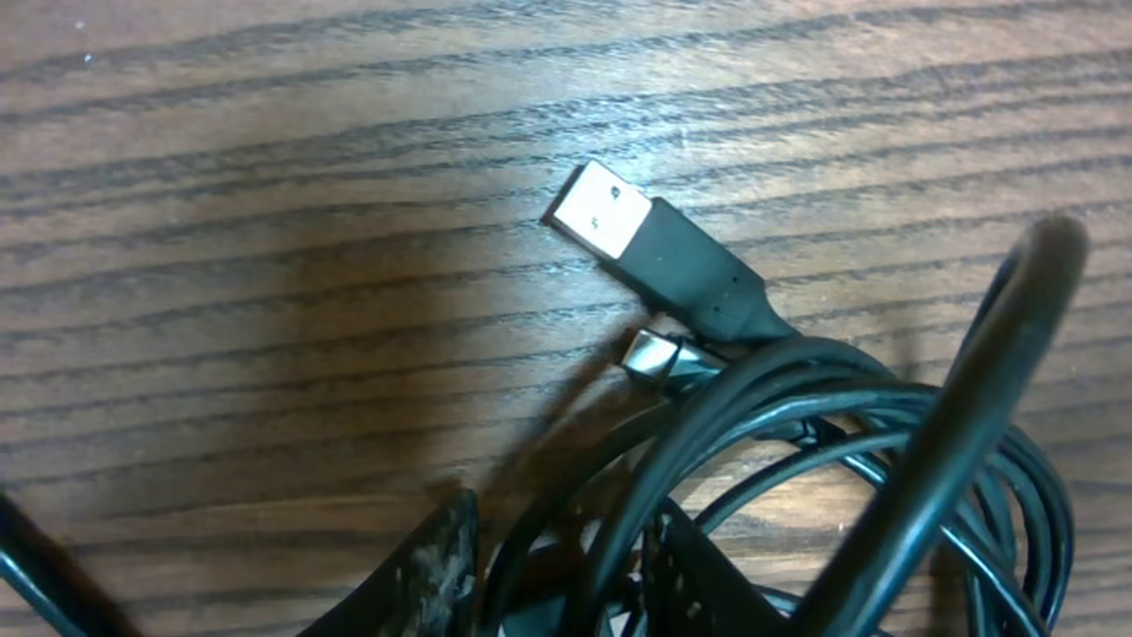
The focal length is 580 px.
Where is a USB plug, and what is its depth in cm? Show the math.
Pixel: (662, 255)
Endpoints: (647, 303), (703, 232)
Size in pixels = √((703 - 647)² + (303 - 232)²) = 90 px
True size ≈ 1.5 cm
Depth = focal length · true size / size in pixels = 580 · 1.5 / 90 = 9.7 cm
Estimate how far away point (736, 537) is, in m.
0.111
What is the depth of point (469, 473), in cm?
9.9
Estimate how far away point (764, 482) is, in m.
0.104
